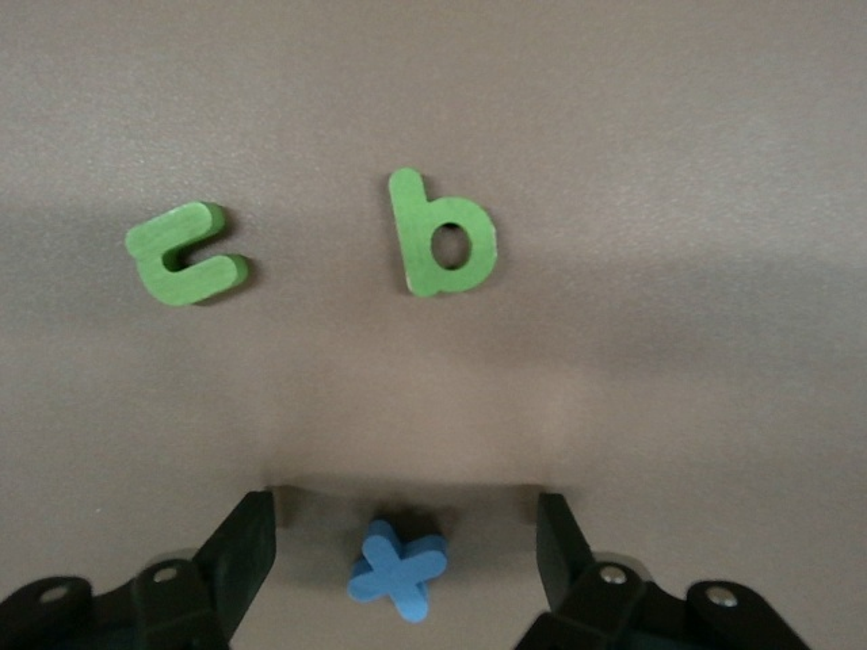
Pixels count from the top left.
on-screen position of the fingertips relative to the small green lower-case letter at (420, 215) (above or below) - below
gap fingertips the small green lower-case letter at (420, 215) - 97 millimetres
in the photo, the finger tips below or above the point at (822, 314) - below
